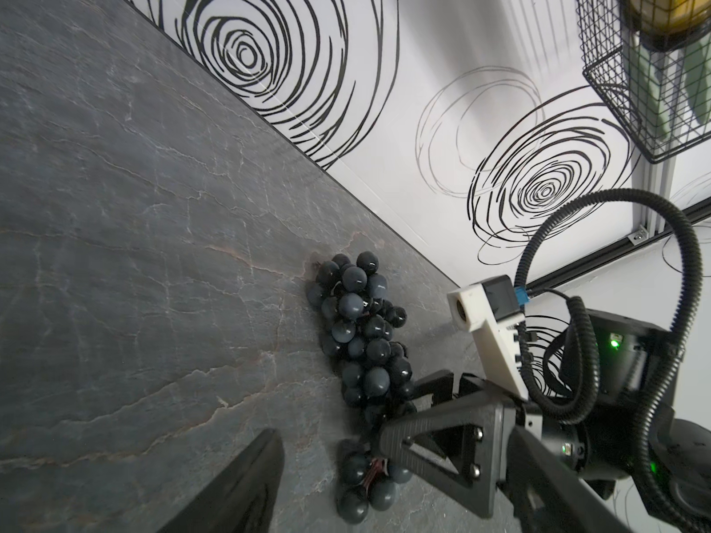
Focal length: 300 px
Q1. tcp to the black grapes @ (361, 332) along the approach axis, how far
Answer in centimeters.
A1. 13.5 cm

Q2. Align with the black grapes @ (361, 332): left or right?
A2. Left

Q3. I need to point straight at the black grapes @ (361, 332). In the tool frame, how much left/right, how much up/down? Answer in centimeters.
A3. Left 2.7 cm and down 6.3 cm

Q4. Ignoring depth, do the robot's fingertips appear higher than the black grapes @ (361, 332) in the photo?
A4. No

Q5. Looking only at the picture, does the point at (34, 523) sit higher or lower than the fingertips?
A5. Lower

